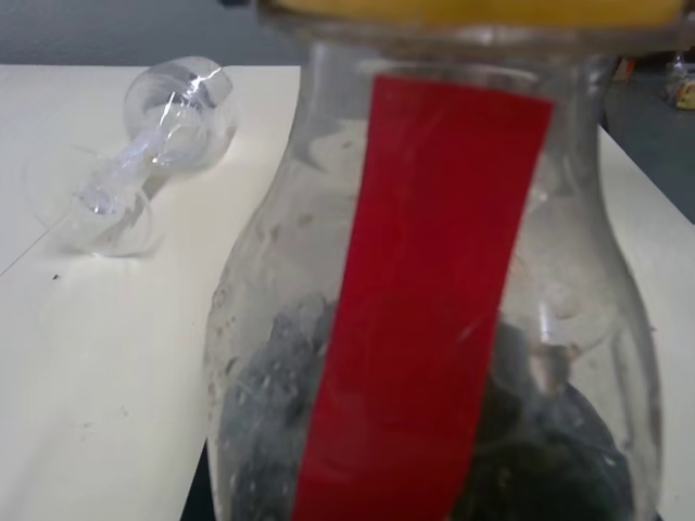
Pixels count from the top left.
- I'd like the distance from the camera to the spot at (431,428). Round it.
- 9 cm.
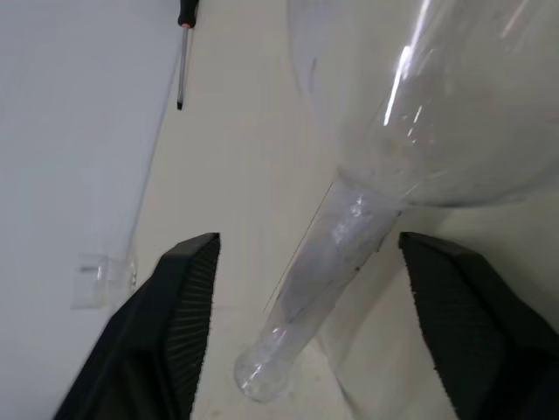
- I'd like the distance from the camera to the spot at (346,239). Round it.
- 10 cm.
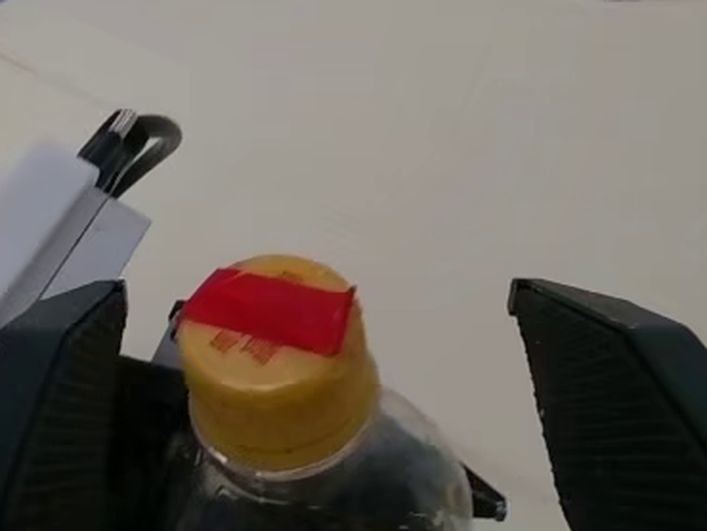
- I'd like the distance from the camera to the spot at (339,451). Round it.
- 11 cm.
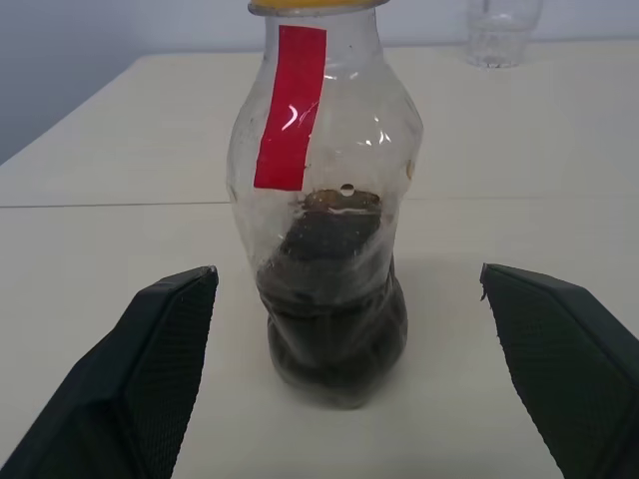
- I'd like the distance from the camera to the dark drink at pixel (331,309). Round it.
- 13 cm.
